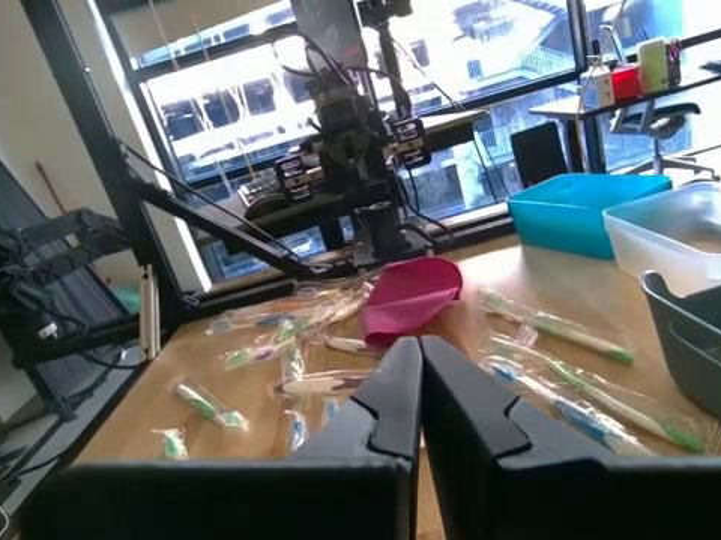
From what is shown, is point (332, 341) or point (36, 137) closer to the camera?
point (332, 341)

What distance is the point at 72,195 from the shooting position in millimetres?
3383

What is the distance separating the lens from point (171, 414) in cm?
51.1

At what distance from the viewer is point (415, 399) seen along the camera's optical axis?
7.4 cm

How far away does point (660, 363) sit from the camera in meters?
0.37

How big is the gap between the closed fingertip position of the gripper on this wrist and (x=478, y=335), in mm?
397

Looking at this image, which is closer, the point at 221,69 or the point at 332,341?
the point at 332,341

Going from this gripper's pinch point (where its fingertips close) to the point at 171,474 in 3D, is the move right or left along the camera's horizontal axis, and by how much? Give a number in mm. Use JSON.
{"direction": "left", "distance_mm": 28}

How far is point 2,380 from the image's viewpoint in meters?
2.80

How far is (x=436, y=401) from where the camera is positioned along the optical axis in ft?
0.28

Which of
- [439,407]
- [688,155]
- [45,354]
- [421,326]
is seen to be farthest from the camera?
[688,155]

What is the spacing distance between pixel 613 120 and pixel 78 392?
3734 mm

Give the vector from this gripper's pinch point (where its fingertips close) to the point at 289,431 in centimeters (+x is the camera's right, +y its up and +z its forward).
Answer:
(-7.6, -12.0, 31.2)

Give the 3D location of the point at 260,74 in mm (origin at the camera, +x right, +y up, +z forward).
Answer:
(-703, 1386, 3488)

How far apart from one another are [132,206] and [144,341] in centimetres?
19.9

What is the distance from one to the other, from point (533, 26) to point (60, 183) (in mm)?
3425

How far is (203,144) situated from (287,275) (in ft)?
10.30

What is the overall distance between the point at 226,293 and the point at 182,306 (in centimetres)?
7.5

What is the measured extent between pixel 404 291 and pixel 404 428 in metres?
0.53

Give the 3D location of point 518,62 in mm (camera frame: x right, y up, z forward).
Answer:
(1136, 1489, 3451)

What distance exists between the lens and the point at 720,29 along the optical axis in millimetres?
3350

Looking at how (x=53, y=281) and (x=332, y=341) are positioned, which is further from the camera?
(x=53, y=281)

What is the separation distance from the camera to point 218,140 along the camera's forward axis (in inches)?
142.51

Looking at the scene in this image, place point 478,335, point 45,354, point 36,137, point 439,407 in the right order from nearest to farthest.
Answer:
point 439,407, point 478,335, point 45,354, point 36,137

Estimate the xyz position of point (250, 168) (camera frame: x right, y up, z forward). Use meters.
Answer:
(-0.810, 0.748, 3.652)

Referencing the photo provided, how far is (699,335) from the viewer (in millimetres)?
278

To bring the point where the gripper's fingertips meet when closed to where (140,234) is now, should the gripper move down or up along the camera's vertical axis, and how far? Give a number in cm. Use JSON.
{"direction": "up", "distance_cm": 7.1}
